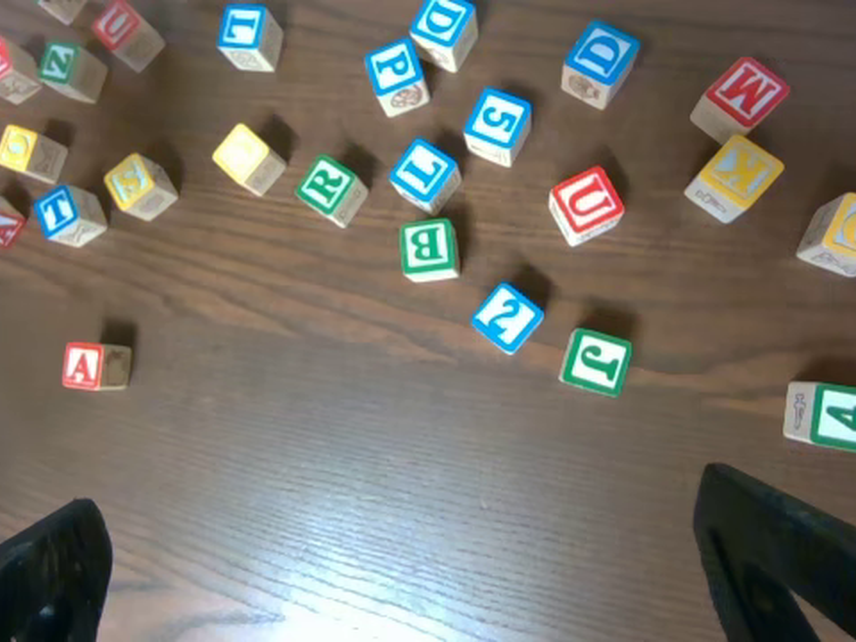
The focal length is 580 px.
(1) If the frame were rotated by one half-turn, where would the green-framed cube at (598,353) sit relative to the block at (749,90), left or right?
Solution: Right.
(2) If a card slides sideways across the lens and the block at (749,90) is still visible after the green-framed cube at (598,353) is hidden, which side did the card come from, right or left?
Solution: Left.
